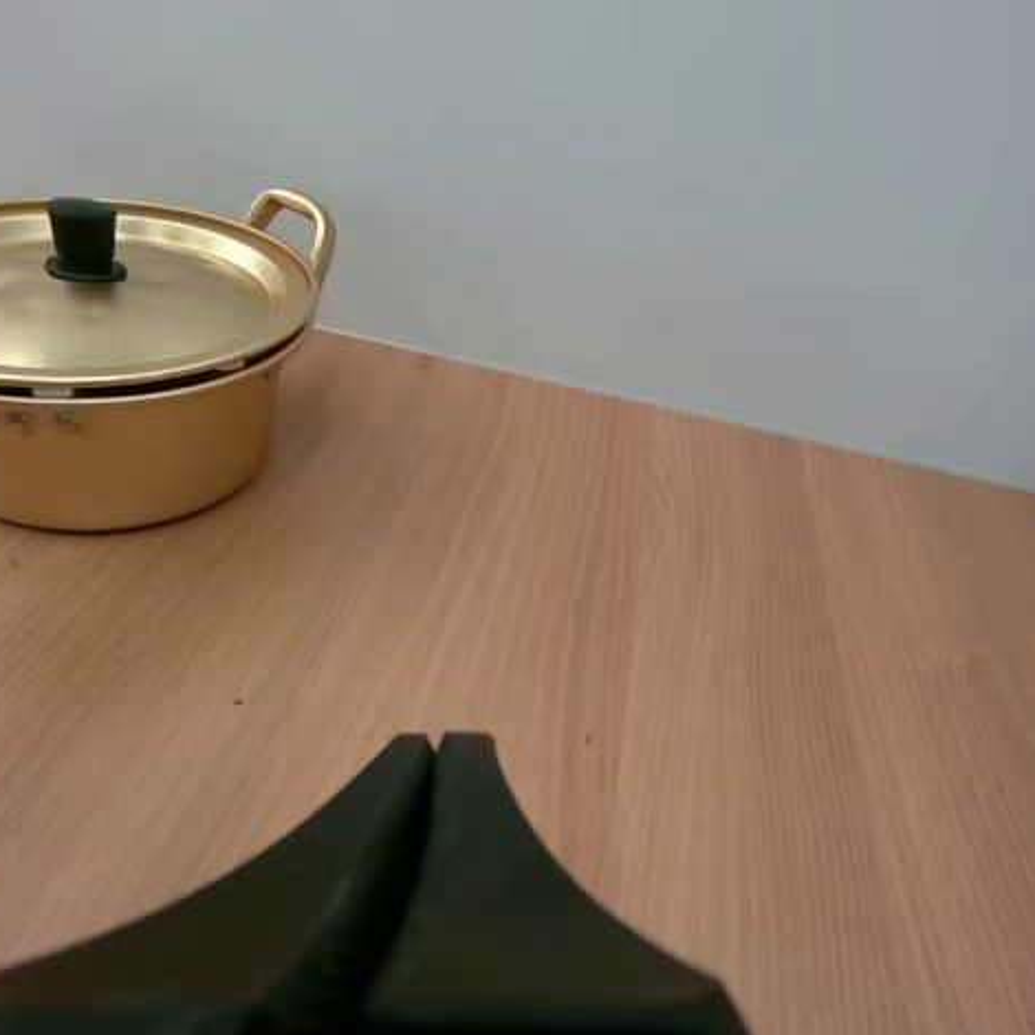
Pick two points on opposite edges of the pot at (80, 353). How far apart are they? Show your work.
Real size: about 12.0 cm
Opposite edges: (77, 198), (88, 528)
Size in pixels = sqrt((88 - 77)^2 + (528 - 198)^2) = 330 px
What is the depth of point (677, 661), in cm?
32.1
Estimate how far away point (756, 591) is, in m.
0.364
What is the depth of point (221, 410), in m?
0.305
